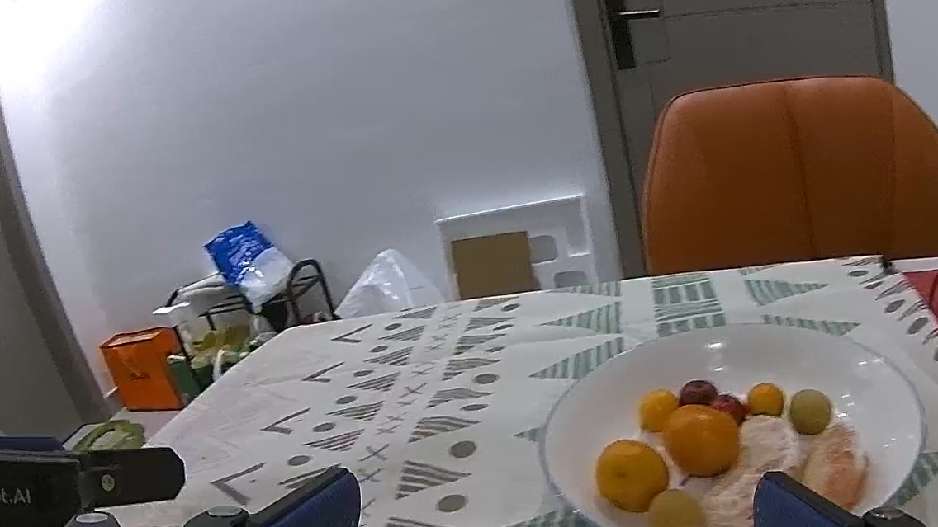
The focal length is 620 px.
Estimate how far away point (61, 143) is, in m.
1.989
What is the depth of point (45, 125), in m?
1.960
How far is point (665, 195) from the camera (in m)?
0.760
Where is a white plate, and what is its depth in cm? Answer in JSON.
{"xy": [873, 398], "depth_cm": 32.0}
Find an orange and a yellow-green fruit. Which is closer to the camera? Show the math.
Orange: pixel (703, 443), depth ≈ 31.5 cm
Yellow-green fruit: pixel (675, 517), depth ≈ 28.1 cm
Compare the depths: 28.1 < 31.5
Closer to the camera: yellow-green fruit
